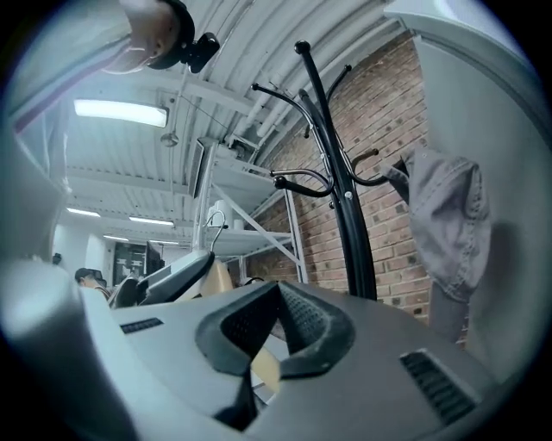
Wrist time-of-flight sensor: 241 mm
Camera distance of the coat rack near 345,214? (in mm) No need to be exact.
In this image, the depth of the coat rack near 345,214 is roughly 218 mm.
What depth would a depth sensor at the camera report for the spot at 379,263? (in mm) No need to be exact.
Seen from the camera, the spot at 379,263 lies at a depth of 532 mm.
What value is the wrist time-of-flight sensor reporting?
241 mm
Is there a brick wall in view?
Yes, there is a brick wall behind the black stand.
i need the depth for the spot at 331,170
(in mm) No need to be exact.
In camera coordinates, the spot at 331,170 has a depth of 227 mm.
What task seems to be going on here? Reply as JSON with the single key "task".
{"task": "hanging up or taking down clothing at a coat rack"}
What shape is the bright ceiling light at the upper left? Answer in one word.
Rectangular
